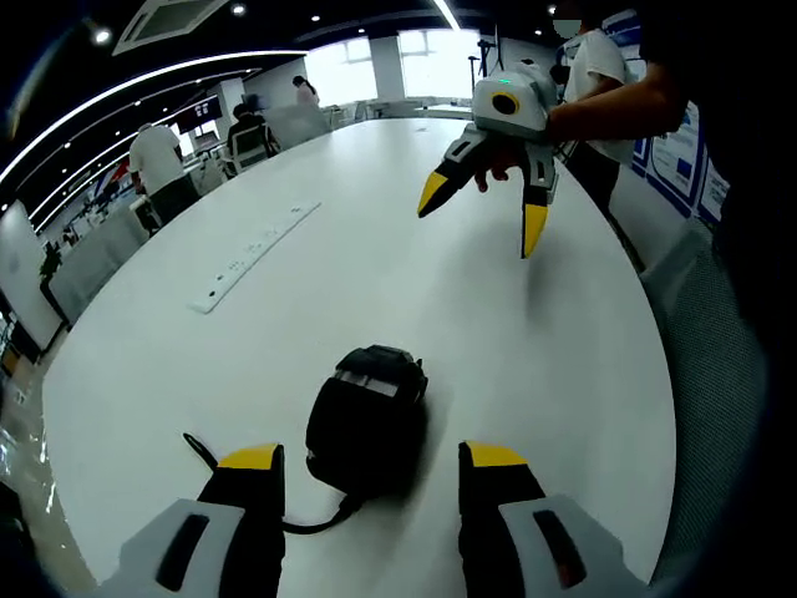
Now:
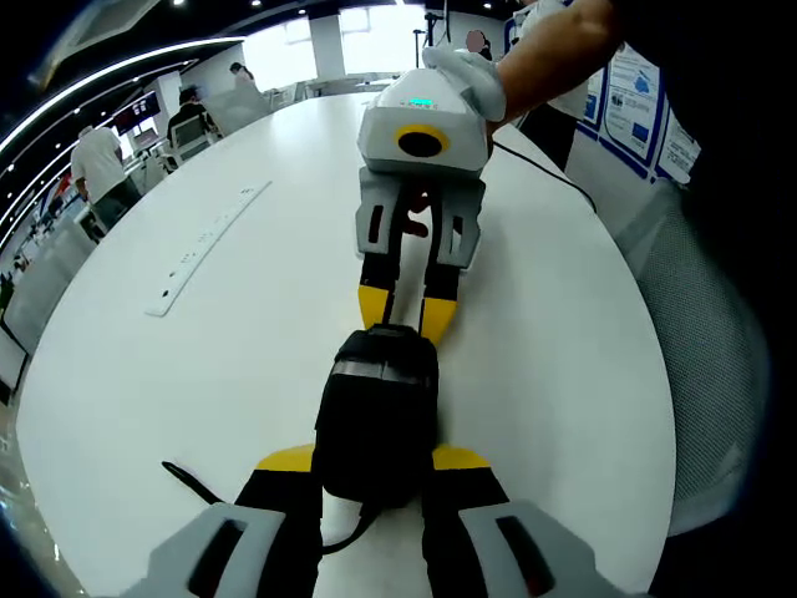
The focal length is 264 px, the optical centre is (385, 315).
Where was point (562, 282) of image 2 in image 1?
[582, 324]
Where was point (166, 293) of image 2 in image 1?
[212, 293]
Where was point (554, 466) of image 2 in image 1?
hidden
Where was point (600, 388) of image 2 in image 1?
[602, 434]
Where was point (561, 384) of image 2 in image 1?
[559, 425]
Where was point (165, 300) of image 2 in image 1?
[210, 300]
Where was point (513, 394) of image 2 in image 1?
[508, 428]
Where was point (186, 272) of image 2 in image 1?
[233, 277]
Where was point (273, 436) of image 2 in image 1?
[284, 428]
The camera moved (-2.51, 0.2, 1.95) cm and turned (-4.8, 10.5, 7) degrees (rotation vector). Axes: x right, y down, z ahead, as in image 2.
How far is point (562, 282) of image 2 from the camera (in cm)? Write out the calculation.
Same point in image 1: (582, 324)
Lens distortion: too large to triangulate
Depth by eye ≈ 22.8 cm
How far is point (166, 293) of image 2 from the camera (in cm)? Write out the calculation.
Same point in image 1: (212, 293)
Lens distortion: too large to triangulate
Depth by eye ≈ 24.4 cm
